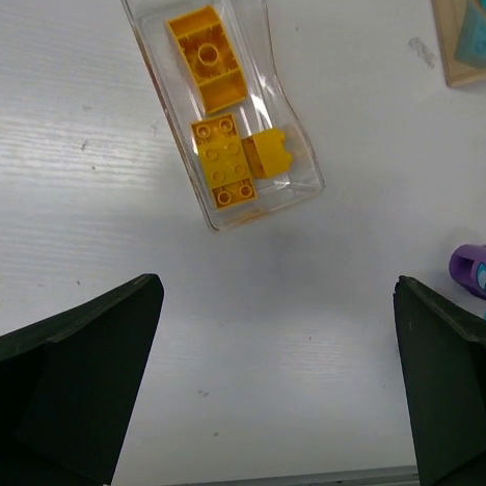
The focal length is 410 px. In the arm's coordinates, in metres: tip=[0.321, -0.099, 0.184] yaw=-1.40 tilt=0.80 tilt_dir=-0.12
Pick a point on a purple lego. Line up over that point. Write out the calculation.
Purple lego: at (480, 268)
Where the gripper would land: (215, 234)
Offset right in the image ≈ 0.220 m
Offset up in the image ≈ -0.031 m
Image right, in the arm's axes = (cos(yaw), sin(yaw)) = (cos(-1.40), sin(-1.40)) = (0.170, -0.985)
Image up, in the arm's axes = (-sin(yaw), cos(yaw)) = (0.985, 0.170)
Move = offset right × image right + offset up × image up = 0.220 × (0.170, -0.985) + (-0.031) × (0.985, 0.170) = (0.007, -0.222) m
New position = tip + move = (0.321, -0.099) + (0.007, -0.222) = (0.328, -0.321) m
Length of the move = √(0.007² + (-0.222)²) = 0.222 m
Lined up to begin with (within 0.02 m)? 0.222 ≥ 0.02, so no
